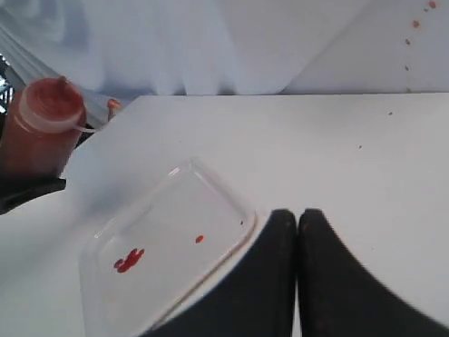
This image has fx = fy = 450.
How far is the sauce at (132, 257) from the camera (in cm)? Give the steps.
Actual size ≈ 3.9 cm
Opposite edges: (116, 270), (143, 249)
Size in the image = √((143 − 116)² + (270 − 249)²) = 34 px
Depth = focal length × actual size ÷ size in the image = 450 × 3.9 ÷ 34 = 51.6 cm
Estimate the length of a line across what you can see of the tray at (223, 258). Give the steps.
Actual size ≈ 20.6 cm
Opposite edges: (83, 313), (235, 196)
Size in the image = √((235 − 83)² + (313 − 196)²) = 192 px
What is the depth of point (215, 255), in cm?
44.5
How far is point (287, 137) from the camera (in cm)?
56.9
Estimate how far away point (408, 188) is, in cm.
37.8
